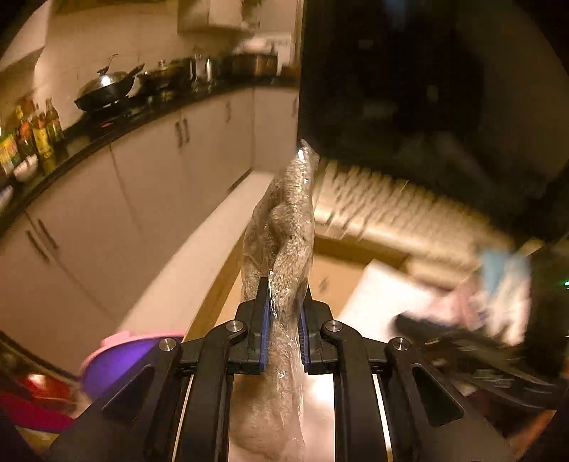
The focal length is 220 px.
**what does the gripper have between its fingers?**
it's holding a crumpled, shiny piece of clear plastic that looks like a wrapper or bag.

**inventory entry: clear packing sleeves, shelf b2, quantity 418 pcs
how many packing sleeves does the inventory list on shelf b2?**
it lists 418 pcs.

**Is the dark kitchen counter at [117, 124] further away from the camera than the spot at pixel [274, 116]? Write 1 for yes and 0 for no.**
0

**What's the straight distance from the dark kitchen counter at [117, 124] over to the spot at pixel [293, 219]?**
86.1 centimetres

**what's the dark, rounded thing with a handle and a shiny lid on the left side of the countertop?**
it looks like a cooking pan with a lid on it.

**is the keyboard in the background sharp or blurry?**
it's blurry, with the keys looking soft and out of focus.

